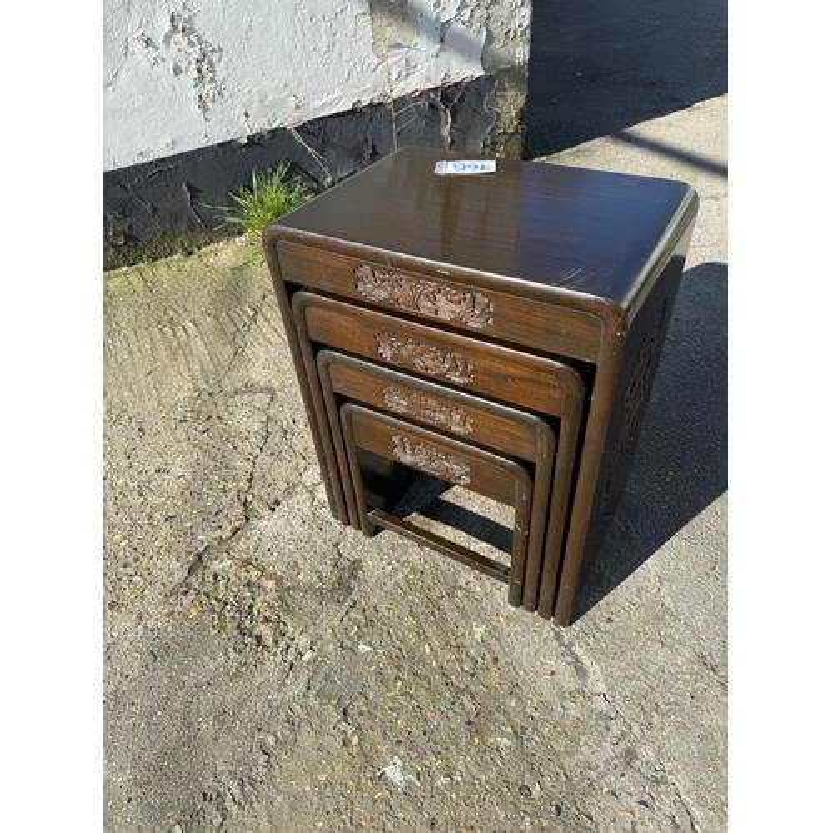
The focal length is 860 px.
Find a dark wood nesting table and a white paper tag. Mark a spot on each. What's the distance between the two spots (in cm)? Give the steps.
Dark wood nesting table: pixel (483, 345), depth ≈ 103.7 cm
White paper tag: pixel (465, 167), depth ≈ 124.4 cm
Offset across the image ≈ 27.7 cm
Depth offset = 124.4 - 103.7 = 20.7 cm
Total distance = √(offset across the image² + depth offset²) = √(27.7² + 20.7²) = 34.6 cm
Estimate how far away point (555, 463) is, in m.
1.096
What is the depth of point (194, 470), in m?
1.631
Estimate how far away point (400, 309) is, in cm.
107.3
